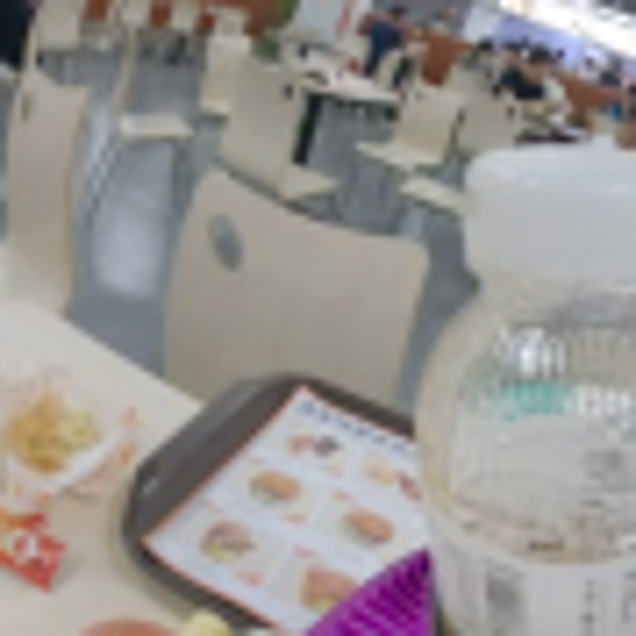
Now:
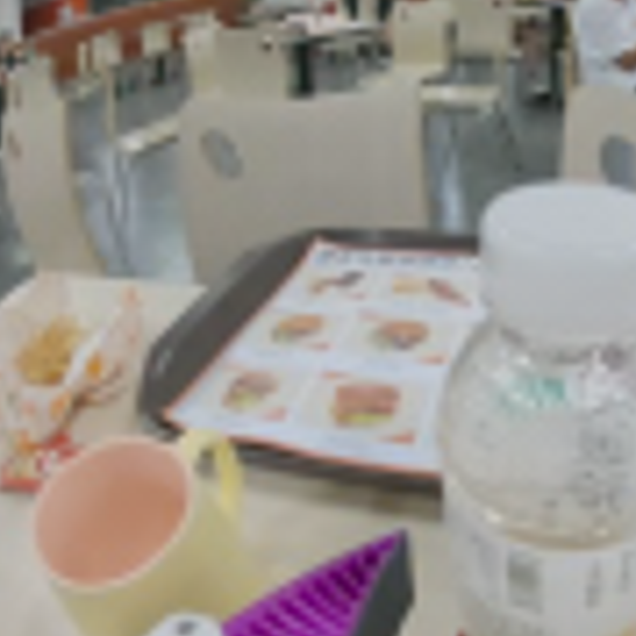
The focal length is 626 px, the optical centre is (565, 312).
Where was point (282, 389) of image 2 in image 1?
[257, 553]
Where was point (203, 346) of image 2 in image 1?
[186, 478]
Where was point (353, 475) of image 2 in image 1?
out of view
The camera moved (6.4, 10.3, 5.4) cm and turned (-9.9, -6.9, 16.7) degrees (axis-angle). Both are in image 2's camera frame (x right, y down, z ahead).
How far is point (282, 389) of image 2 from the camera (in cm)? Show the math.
Same point in image 1: (257, 553)
Lens distortion: too large to triangulate
Depth by eye: about 38.7 cm
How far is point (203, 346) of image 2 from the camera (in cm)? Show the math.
Same point in image 1: (186, 478)
Lens distortion: too large to triangulate
Depth by eye: about 40.9 cm
